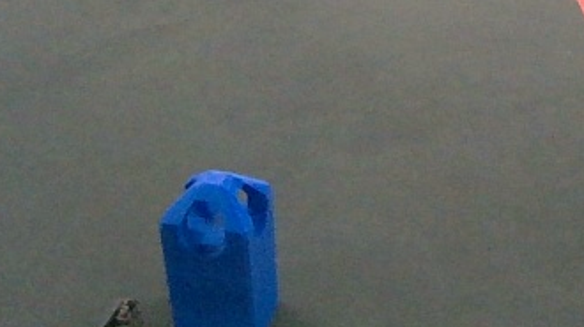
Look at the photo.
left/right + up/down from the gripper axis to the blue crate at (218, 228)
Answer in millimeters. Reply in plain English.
Move 81 mm to the left and 144 mm down.
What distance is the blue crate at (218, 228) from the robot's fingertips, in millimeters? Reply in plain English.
That's about 254 mm.
